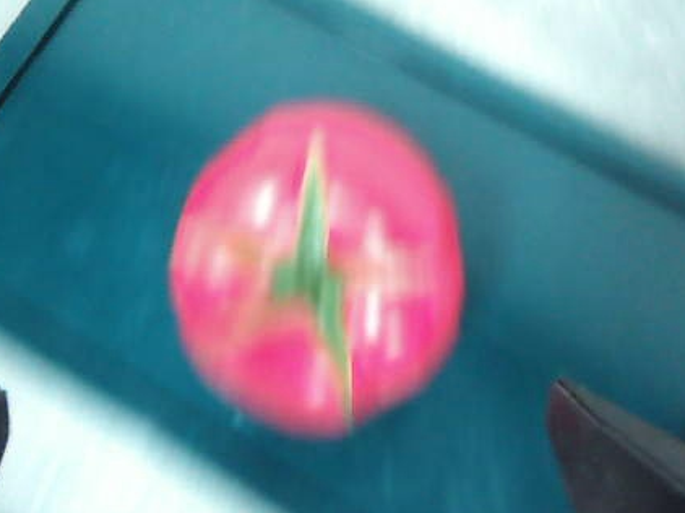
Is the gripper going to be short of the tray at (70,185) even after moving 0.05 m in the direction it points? Yep
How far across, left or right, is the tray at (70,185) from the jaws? Left: 0.069 m
